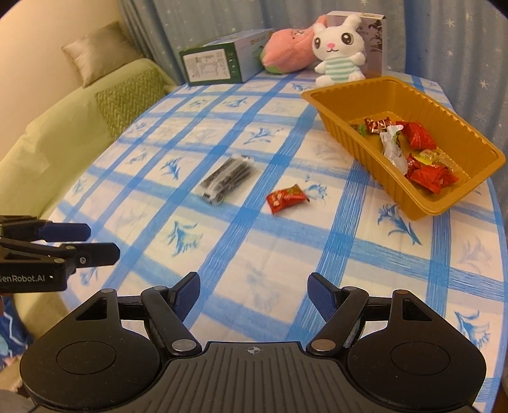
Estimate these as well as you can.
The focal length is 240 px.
**0.4 in of clearance, enough for the small red-wrapped candy at (286, 198)?**
no

**How long is the small red-wrapped candy at (286, 198) please?**
1.8 in, roughly.

**Out of the orange plastic tray at (451, 203) and the small red-wrapped candy at (286, 198), which is closer in?**
The orange plastic tray is in front.

